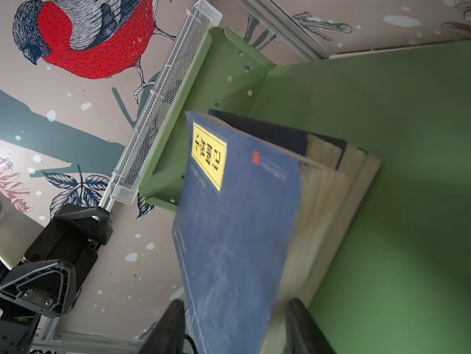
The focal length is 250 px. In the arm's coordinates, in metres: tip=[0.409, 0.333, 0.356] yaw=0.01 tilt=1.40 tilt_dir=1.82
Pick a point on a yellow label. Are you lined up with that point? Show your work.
Yellow label: at (207, 146)
Spot straight below the gripper: (263, 318)
Error right in the image ≈ -0.030 m
Error up in the image ≈ 0.120 m
Image right, in the arm's axes = (cos(yaw), sin(yaw)) = (cos(0.01), sin(0.01)) = (1.000, 0.010)
Image up, in the arm's axes = (-sin(yaw), cos(yaw)) = (-0.010, 1.000)
Move = error right × image right + error up × image up = -0.030 × (1.000, 0.010) + 0.120 × (-0.010, 1.000) = (-0.031, 0.120) m
New position = tip + move = (0.409, 0.333) + (-0.031, 0.120) = (0.378, 0.453) m
Length of the move = √((-0.031)² + 0.120²) = 0.124 m
Lined up (within 0.02 m)? 0.124 ≥ 0.02, so no
